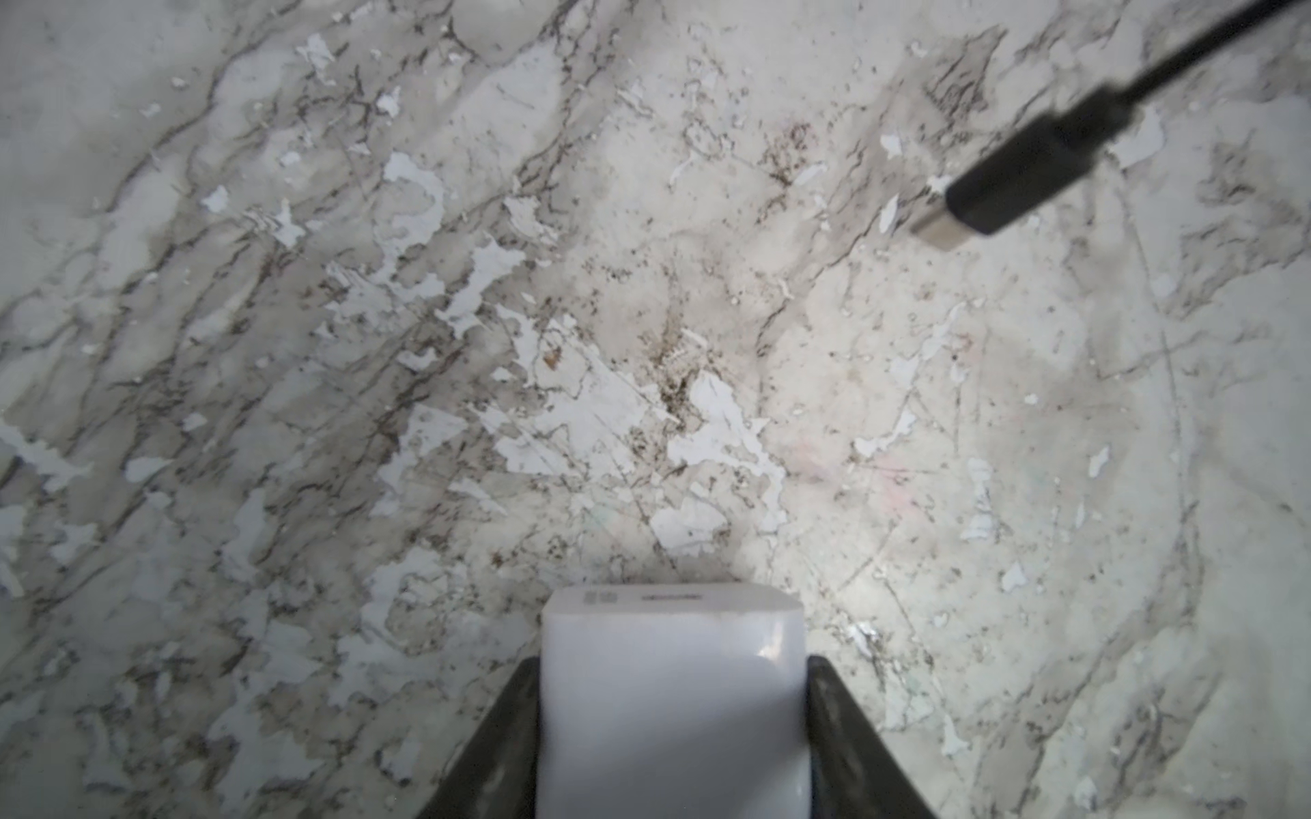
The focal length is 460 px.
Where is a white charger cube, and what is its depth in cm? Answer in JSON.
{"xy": [671, 667], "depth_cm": 7.9}
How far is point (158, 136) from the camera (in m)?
0.12
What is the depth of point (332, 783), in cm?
9.7
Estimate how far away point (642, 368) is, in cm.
11.9
